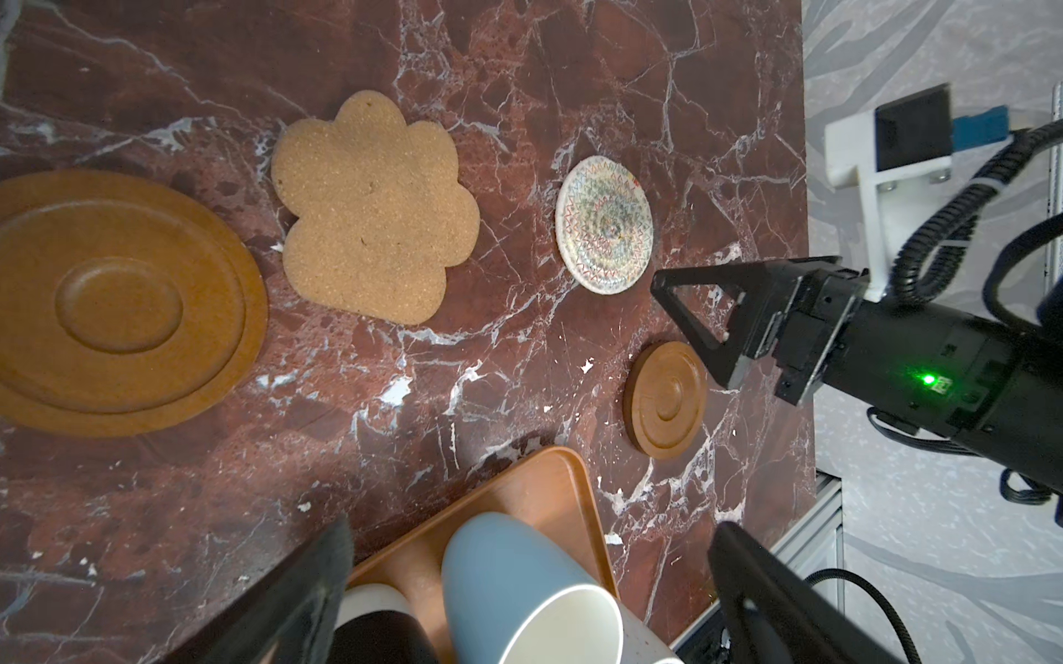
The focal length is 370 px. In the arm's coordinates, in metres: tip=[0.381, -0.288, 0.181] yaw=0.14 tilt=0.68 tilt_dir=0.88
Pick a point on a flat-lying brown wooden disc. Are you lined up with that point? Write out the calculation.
Flat-lying brown wooden disc: at (134, 291)
Where the gripper would land if lowered straight down: (388, 409)
Error right in the picture ≈ -0.112 m
Error up in the picture ≈ 0.066 m
Picture right, in the arm's axes = (cos(yaw), sin(yaw)) = (cos(0.14), sin(0.14)) = (0.990, 0.140)
Picture up, in the arm's axes = (-sin(yaw), cos(yaw)) = (-0.140, 0.990)
Move = error right × picture right + error up × picture up = -0.112 × (0.990, 0.140) + 0.066 × (-0.140, 0.990) = (-0.120, 0.050) m
New position = tip + move = (0.381, -0.288) + (-0.120, 0.050) = (0.261, -0.238) m
Length of the move = √((-0.120)² + 0.050²) = 0.130 m
Lined up (within 0.02 m)? 0.130 ≥ 0.02, so no
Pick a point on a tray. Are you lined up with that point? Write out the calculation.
Tray: at (540, 492)
Where the gripper would land if lowered straight down: (388, 409)
Error right in the picture ≈ 0.115 m
Error up in the picture ≈ -0.076 m
Picture right, in the arm's axes = (cos(yaw), sin(yaw)) = (cos(0.14), sin(0.14)) = (0.990, 0.140)
Picture up, in the arm's axes = (-sin(yaw), cos(yaw)) = (-0.140, 0.990)
Move = error right × picture right + error up × picture up = 0.115 × (0.990, 0.140) + (-0.076) × (-0.140, 0.990) = (0.124, -0.059) m
New position = tip + move = (0.381, -0.288) + (0.124, -0.059) = (0.505, -0.347) m
Length of the move = √(0.124² + (-0.059)²) = 0.137 m
Lined up (within 0.02 m)? 0.137 ≥ 0.02, so no
